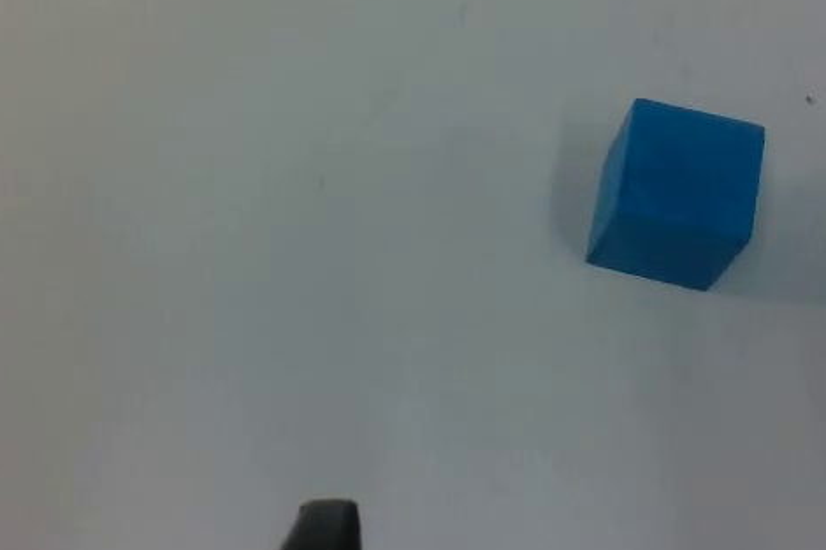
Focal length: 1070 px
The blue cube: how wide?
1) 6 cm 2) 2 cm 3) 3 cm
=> 1
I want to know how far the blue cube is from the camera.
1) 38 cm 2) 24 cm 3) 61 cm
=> 1
